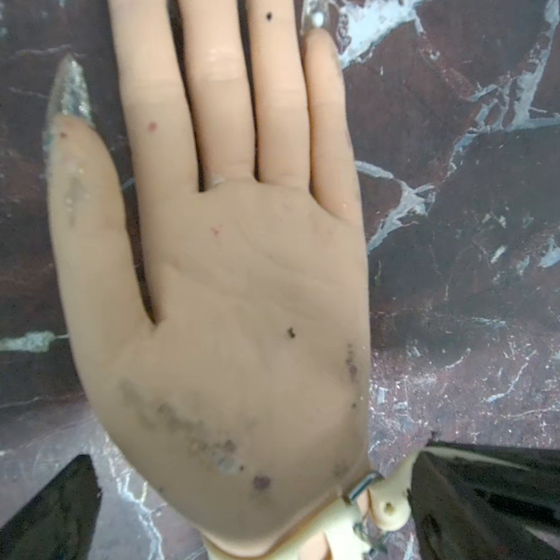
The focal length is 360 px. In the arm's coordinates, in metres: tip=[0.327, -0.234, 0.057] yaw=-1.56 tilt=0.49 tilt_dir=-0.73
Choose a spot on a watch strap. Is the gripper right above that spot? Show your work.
Watch strap: at (288, 557)
Going straight down, the gripper lands at: (252, 468)
Gap right in the image: about 0.009 m
Gap up in the image: about -0.023 m
Image right, in the arm's axes = (cos(yaw), sin(yaw)) = (cos(-1.56), sin(-1.56)) = (0.011, -1.000)
Image up, in the arm's axes = (-sin(yaw), cos(yaw)) = (1.000, 0.011)
Move = gap right * image right + gap up * image up = 0.009 * (0.011, -1.000) + (-0.023) * (1.000, 0.011) = (-0.023, -0.009) m
New position = tip + move = (0.327, -0.234) + (-0.023, -0.009) = (0.304, -0.243) m
Length of the move = sqrt((-0.023)^2 + (-0.009)^2) = 0.025 m
Lined up (within 0.02 m)? 0.025 >= 0.02, so no
